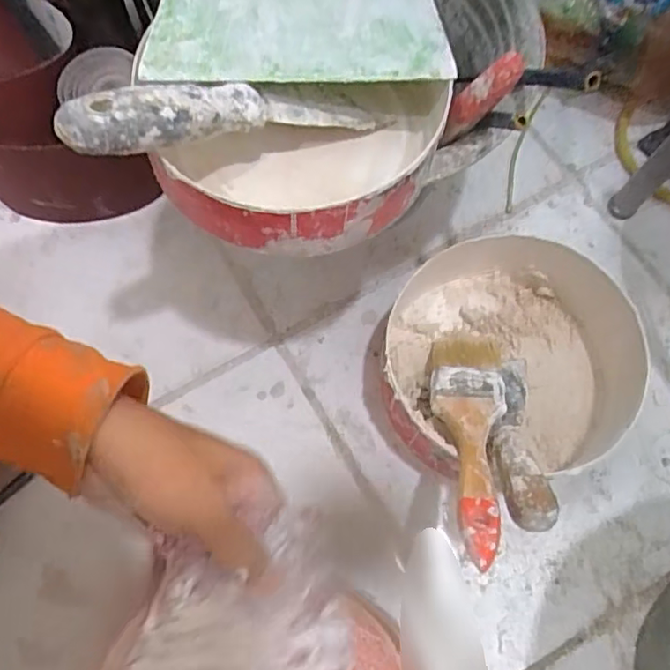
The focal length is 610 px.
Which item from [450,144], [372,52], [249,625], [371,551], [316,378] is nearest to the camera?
[249,625]

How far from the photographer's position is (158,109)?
0.29 m

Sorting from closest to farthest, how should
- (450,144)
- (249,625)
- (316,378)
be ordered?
(249,625), (450,144), (316,378)

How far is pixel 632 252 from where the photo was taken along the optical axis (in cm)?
53.3

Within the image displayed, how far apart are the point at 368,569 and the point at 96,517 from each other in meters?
0.20

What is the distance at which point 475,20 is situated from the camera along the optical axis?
474mm

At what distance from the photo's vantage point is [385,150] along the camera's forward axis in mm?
388

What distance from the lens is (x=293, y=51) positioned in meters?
0.35

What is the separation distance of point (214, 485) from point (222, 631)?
0.261ft

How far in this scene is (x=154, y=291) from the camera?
511mm

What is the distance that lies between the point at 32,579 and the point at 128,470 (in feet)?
0.75

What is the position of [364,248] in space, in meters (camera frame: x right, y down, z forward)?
(0.025, -0.075, 0.528)

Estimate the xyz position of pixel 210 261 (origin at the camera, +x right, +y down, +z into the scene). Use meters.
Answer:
(-0.106, -0.062, 0.511)

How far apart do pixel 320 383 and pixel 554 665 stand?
0.852 feet

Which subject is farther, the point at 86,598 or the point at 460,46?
the point at 460,46

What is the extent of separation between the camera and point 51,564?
43.2cm

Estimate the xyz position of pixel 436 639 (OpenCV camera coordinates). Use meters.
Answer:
(0.072, 0.216, 0.423)

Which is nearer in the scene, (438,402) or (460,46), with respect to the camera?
(438,402)

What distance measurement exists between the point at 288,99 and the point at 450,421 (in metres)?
0.23

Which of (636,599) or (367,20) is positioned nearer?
(367,20)

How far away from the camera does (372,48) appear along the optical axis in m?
0.35

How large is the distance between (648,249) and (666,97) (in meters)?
0.16

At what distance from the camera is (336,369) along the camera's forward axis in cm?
49.0
